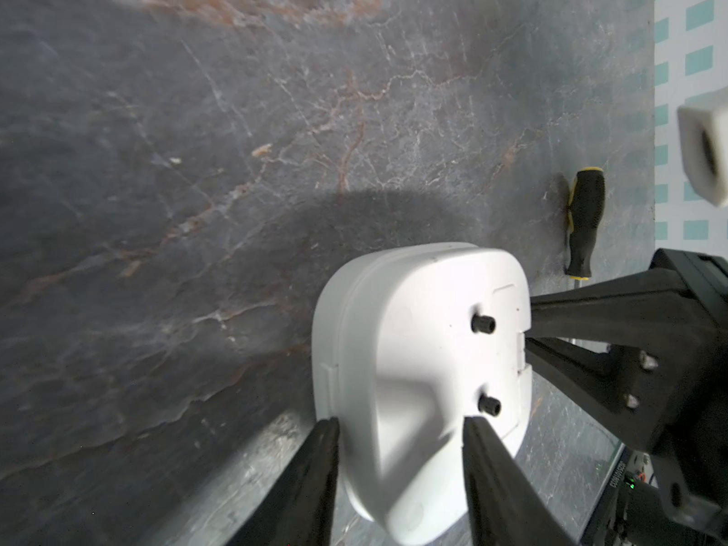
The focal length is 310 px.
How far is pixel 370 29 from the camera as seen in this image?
12.1cm

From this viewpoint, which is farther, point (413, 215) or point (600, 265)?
point (600, 265)

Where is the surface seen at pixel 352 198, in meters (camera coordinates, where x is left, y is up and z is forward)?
(0.004, 0.028, 0.121)

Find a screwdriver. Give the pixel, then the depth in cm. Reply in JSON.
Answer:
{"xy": [583, 217], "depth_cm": 21.8}

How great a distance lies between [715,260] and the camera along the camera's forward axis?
129 mm

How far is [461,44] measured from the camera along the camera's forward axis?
152mm

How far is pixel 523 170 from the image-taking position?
19.3 cm

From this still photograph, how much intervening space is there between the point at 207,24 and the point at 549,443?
1.021ft

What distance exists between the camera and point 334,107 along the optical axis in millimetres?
114

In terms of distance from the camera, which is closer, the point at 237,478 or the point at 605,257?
the point at 237,478

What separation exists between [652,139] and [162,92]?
22.64 inches

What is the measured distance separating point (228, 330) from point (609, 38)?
1.360ft

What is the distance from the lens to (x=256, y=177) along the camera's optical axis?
0.101 meters

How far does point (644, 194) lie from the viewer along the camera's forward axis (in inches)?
14.81

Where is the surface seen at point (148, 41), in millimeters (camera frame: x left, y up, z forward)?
(55, 56, 84)

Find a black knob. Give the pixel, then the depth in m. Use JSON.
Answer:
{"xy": [488, 405], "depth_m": 0.113}

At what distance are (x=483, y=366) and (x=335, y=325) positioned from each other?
0.060 meters

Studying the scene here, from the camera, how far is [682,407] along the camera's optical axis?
0.367 feet

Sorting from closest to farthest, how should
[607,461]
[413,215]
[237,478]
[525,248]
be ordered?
1. [237,478]
2. [413,215]
3. [525,248]
4. [607,461]
